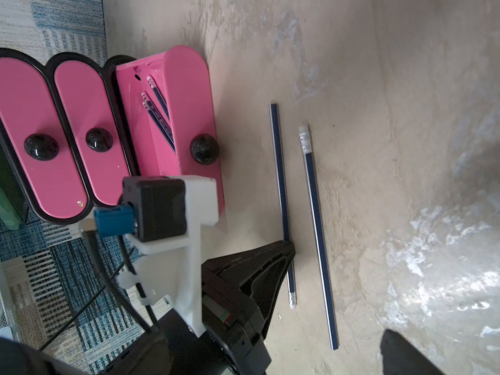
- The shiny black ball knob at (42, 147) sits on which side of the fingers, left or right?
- Left for the shiny black ball knob at (42, 147).
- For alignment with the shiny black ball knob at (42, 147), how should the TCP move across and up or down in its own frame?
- It's 0.281m left and 0.024m up in the gripper's frame.
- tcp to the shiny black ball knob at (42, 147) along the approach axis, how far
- Still 0.224m.
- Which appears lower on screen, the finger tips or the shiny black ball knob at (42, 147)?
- The finger tips are lower in the picture.
